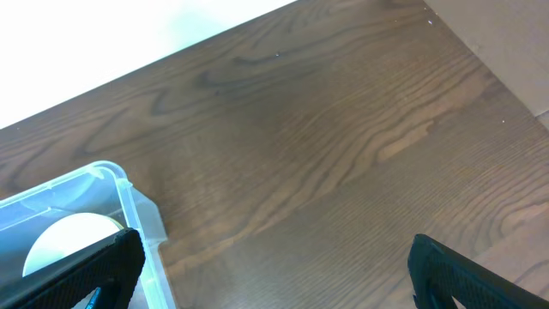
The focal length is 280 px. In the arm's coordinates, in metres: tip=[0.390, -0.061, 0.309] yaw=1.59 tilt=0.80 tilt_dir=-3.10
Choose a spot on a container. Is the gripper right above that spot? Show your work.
Container: pixel (94, 190)
Spot straight below the gripper: (278, 259)
Offset right in the image ≈ -0.216 m
Offset up in the image ≈ 0.073 m
Image right, in the arm's axes = (cos(yaw), sin(yaw)) = (cos(1.59), sin(1.59)) = (-0.019, 1.000)
Image up, in the arm's axes = (-sin(yaw), cos(yaw)) = (-1.000, -0.019)
Move = offset right × image right + offset up × image up = -0.216 × (-0.019, 1.000) + 0.073 × (-1.000, -0.019) = (-0.069, -0.217) m
New position = tip + move = (0.390, -0.061) + (-0.069, -0.217) = (0.321, -0.278) m
Length of the move = √((-0.069)² + (-0.217)²) = 0.228 m
Lined up (within 0.02 m)? 0.228 ≥ 0.02, so no
